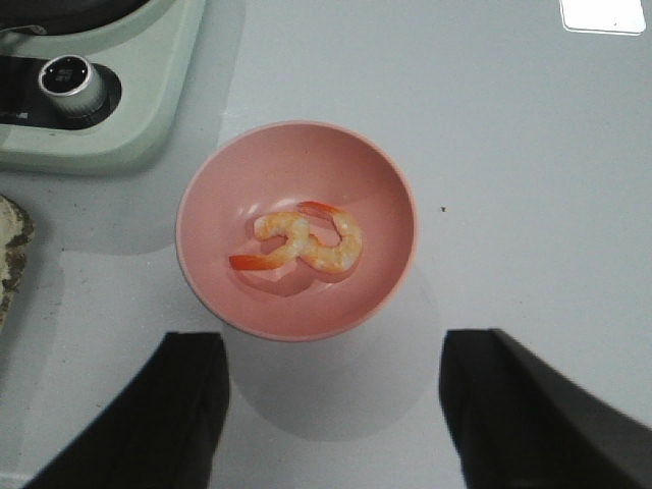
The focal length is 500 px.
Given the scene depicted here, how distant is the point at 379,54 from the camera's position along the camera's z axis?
0.406m

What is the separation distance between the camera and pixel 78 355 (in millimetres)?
311

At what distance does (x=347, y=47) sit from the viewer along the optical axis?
408 mm

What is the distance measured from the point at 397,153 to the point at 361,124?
3.6 centimetres

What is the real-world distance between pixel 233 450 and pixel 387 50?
0.314 m

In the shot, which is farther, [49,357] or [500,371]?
[49,357]

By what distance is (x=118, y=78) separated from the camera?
320 mm

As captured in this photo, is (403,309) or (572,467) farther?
(403,309)

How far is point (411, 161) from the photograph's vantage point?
1.198 feet

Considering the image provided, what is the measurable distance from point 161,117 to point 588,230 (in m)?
0.292

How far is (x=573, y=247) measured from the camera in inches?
13.33

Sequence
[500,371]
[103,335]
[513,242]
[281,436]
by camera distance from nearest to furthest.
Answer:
[500,371] < [281,436] < [103,335] < [513,242]

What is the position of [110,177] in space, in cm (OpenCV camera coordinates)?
(-15.1, -3.9, 36.0)

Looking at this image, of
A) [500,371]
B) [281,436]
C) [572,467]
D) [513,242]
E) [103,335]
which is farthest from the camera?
[513,242]

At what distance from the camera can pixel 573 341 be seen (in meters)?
0.313

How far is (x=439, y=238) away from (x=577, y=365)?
0.368ft

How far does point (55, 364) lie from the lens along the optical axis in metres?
0.309

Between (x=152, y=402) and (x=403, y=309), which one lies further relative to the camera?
(x=403, y=309)

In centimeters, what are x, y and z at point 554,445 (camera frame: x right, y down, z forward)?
(3.6, 3.3, 8.0)

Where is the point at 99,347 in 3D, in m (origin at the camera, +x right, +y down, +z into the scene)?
(-0.138, 0.071, 0.312)

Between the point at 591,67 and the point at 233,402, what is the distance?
36.6 centimetres

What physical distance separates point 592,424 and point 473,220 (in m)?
0.280

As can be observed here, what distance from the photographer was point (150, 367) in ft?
0.319
